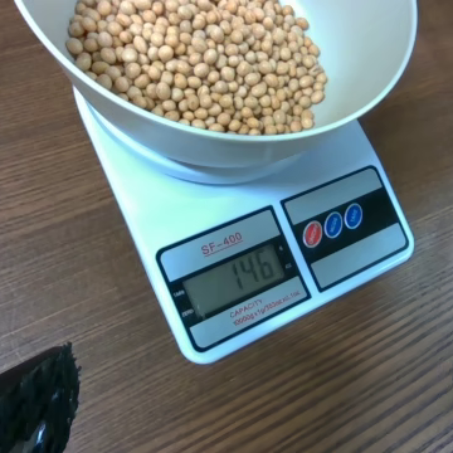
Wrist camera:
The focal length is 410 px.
the display at (252, 271) size along longest axis: 5.0 centimeters.
the display at (252, 271) real width: 2.0 centimeters.
